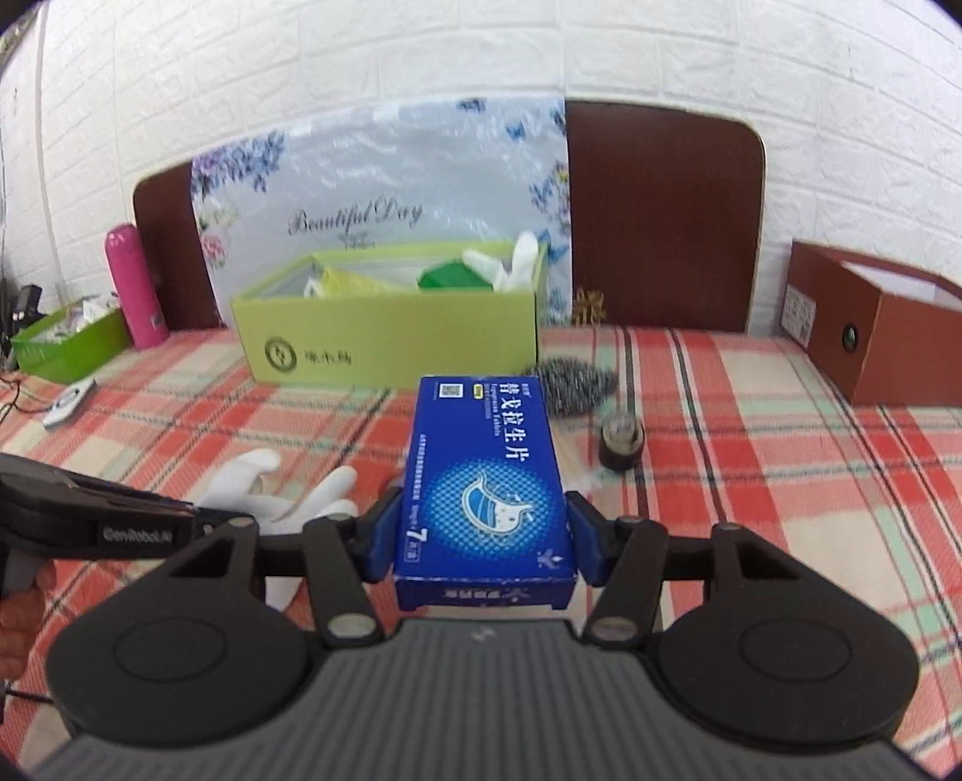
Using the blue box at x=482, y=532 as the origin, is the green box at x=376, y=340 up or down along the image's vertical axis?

up

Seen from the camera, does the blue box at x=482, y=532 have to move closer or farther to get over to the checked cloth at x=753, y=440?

farther

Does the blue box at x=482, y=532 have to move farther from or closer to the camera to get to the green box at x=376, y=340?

farther

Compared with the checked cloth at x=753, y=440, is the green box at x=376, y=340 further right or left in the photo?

left

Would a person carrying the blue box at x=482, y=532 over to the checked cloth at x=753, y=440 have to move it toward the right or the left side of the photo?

right

